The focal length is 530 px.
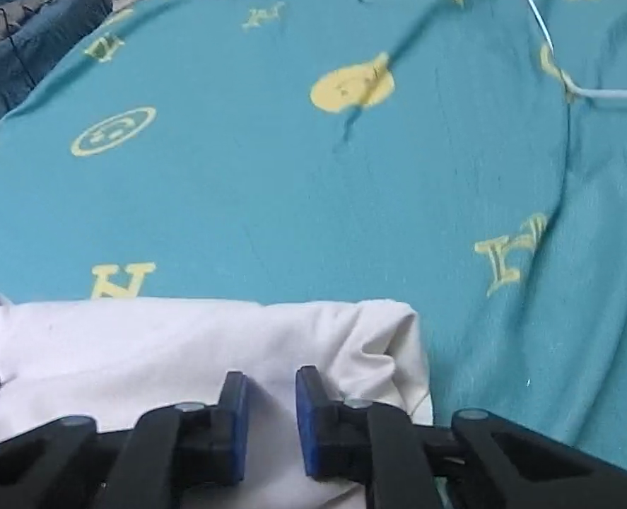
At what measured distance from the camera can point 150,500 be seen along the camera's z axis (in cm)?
6.2

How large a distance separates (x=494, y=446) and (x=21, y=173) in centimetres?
44.4

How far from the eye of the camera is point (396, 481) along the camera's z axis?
2.74 inches

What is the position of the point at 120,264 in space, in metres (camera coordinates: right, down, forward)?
(-0.109, 0.006, 0.284)

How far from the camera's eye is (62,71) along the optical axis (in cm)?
53.7

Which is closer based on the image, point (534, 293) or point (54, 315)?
point (54, 315)

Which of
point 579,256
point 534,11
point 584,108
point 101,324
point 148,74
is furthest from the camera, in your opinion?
point 148,74

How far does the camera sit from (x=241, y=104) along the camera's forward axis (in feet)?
1.27

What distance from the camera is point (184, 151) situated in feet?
1.18

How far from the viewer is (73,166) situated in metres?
0.39

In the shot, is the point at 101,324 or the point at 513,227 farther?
the point at 513,227

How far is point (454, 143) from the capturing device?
308mm

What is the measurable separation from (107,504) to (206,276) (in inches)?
8.05

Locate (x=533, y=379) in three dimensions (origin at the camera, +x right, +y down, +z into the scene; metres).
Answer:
(0.086, 0.048, 0.187)

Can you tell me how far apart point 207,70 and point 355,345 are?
38.3 centimetres

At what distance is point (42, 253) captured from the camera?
312mm

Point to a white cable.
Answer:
(542, 25)

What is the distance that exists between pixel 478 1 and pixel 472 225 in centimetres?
33.6
